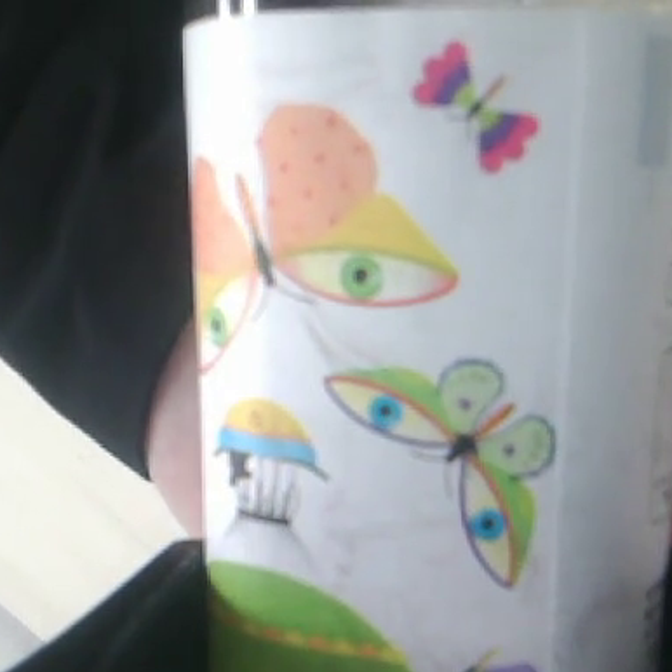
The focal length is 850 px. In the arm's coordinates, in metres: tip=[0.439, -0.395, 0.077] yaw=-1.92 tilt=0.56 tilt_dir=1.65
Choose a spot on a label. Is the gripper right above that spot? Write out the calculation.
Label: pixel (451, 201)
Going straight down, the gripper lands at: (442, 607)
Gap right in the picture ≈ 0.007 m
Gap up in the picture ≈ 0.064 m
Picture right, in the arm's axes = (cos(yaw), sin(yaw)) = (cos(-1.92), sin(-1.92)) = (-0.342, -0.940)
Picture up, in the arm's axes = (-sin(yaw), cos(yaw)) = (0.940, -0.342)
Move = gap right * picture right + gap up * picture up = 0.007 * (-0.342, -0.940) + 0.064 * (0.940, -0.342) = (0.058, -0.028) m
Target = tip + move = (0.439, -0.395) + (0.058, -0.028) = (0.497, -0.423) m
Distance to move = sqrt(0.058^2 + (-0.028)^2) = 0.064 m
Lined up (within 0.02 m)? 0.064 >= 0.02, so no
